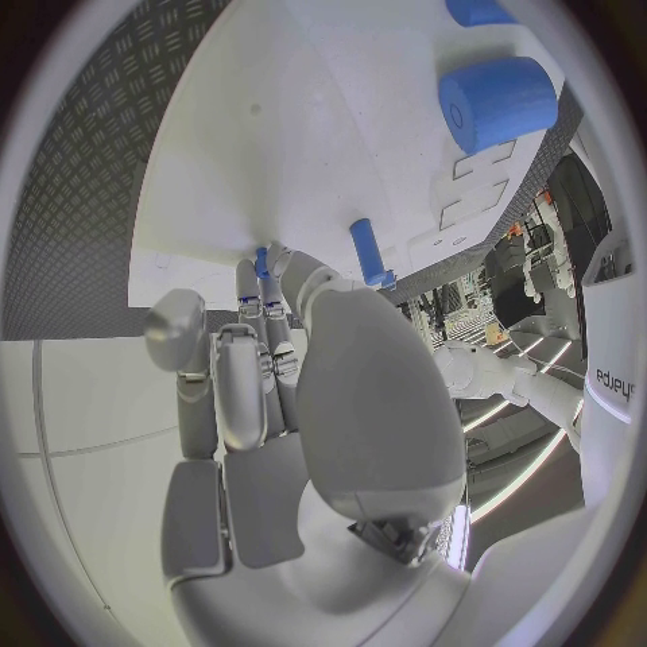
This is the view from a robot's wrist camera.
In terms of distance to the camera, between the spot at pixel <467, 216> and the small blue peg at <262, 260> the larger belongs to the spot at pixel <467, 216>.
The spot at pixel <263, 213> sits 4.1 inches from the camera.
Relative to the camera, the spot at pixel <267, 177> sits at a depth of 3.2 inches.
